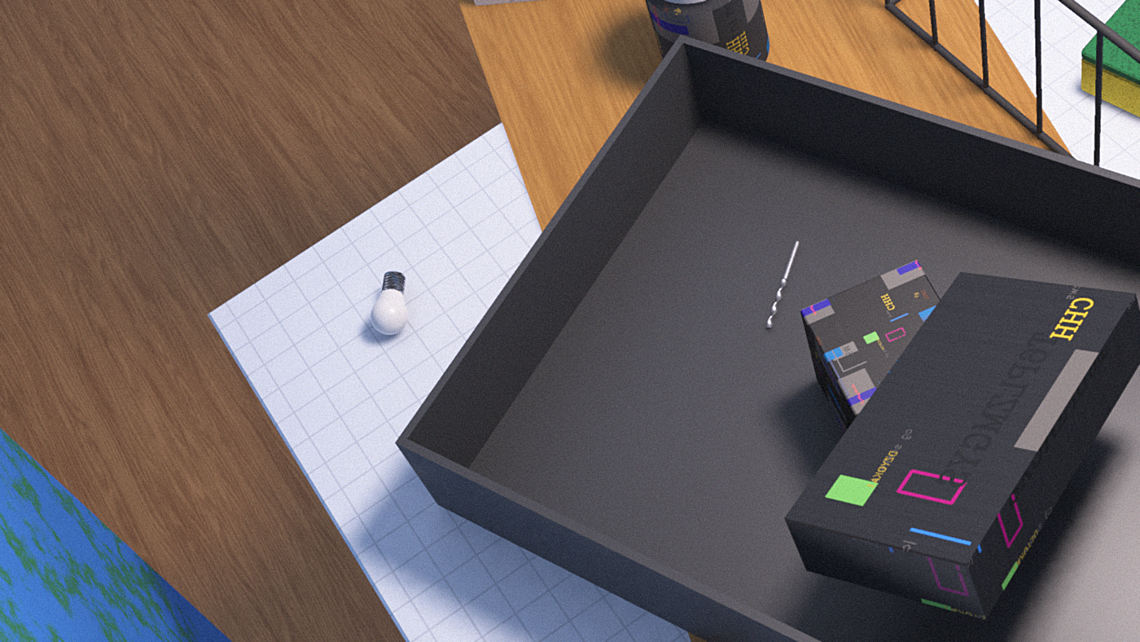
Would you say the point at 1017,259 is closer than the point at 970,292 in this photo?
No

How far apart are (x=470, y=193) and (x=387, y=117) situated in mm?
1011

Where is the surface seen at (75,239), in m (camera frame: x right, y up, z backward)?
(-0.608, 0.101, -2.072)

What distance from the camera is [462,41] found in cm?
209.1

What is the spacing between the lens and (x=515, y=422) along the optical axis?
964mm

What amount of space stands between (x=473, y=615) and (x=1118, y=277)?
396 millimetres

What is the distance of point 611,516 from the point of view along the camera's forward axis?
3.010 ft

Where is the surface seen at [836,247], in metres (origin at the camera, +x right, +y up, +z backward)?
(0.154, 0.043, -0.975)

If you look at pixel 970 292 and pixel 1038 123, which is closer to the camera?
pixel 970 292

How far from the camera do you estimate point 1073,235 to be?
0.930m

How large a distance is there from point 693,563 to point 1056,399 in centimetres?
22.0

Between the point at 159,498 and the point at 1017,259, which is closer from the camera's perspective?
the point at 1017,259

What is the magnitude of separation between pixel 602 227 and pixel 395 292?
0.134 meters

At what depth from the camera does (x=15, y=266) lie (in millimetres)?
2072

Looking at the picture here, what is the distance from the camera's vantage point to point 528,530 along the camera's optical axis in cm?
88.6

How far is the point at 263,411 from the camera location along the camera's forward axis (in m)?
1.863

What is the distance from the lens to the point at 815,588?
86.7cm
